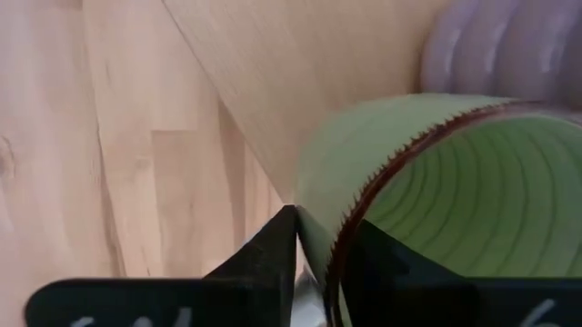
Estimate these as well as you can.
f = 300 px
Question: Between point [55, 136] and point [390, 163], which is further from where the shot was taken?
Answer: point [55, 136]

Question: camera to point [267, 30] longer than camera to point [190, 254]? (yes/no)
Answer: no

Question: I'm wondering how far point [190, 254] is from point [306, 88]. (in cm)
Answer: 25.6 cm

